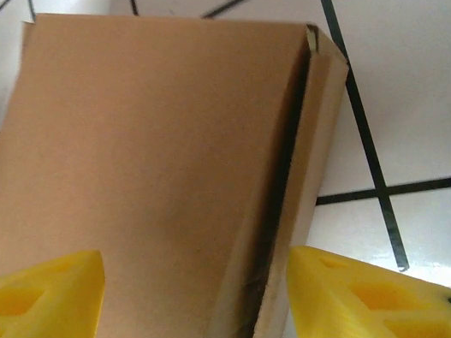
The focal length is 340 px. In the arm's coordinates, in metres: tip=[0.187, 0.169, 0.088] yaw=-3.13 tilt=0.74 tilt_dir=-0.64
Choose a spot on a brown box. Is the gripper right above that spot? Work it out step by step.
Brown box: pixel (155, 138)
Going straight down, the gripper lands at: (292, 209)
Offset right in the image ≈ -0.028 m
Offset up in the image ≈ 0.034 m
Image right, in the arm's axes = (cos(yaw), sin(yaw)) = (cos(-3.13), sin(-3.13)) = (-1.000, -0.012)
Image up, in the arm's axes = (-sin(yaw), cos(yaw)) = (0.012, -1.000)
Move = offset right × image right + offset up × image up = -0.028 × (-1.000, -0.012) + 0.034 × (0.012, -1.000) = (0.028, -0.034) m
New position = tip + move = (0.187, 0.169) + (0.028, -0.034) = (0.215, 0.135) m
Length of the move = √(0.028² + (-0.034)²) = 0.044 m
Lined up (within 0.02 m)? 0.044 ≥ 0.02, so no
